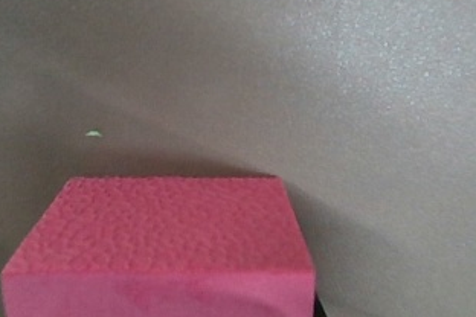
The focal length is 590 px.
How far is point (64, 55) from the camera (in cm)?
16.2
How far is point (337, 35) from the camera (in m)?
0.160
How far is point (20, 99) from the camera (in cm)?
16.4
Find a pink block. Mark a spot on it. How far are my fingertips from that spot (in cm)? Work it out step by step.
Where the fingertips would meet: at (173, 291), depth ≈ 16.4 cm
Pink block: at (159, 294), depth ≈ 11.2 cm
Forward = object depth - fingertip depth = 11.2 - 16.4 = -5.2 cm
Right of the fingertips ≈ 0.1 cm
Down from the fingertips ≈ -1.8 cm
Total distance = √(forward² + right² + down²) = √((-5.2)² + 0.1² + (-1.8)²) = 5.5 cm
